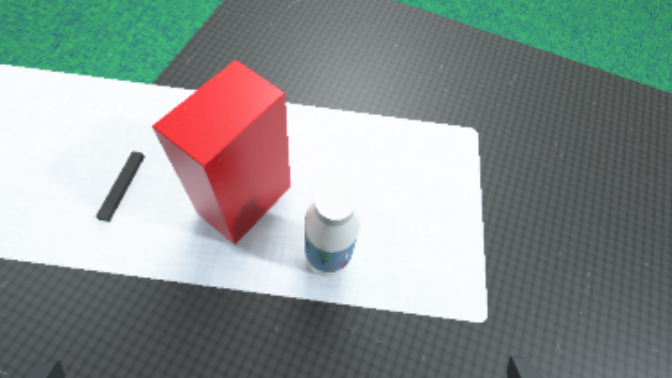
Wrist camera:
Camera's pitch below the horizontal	63°
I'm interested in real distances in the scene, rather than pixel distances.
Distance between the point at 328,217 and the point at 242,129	3.4 in
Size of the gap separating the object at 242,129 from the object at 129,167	3.1 in
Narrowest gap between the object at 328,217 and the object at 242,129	2.1 in
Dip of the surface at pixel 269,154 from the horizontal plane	90°
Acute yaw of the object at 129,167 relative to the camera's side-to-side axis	77°
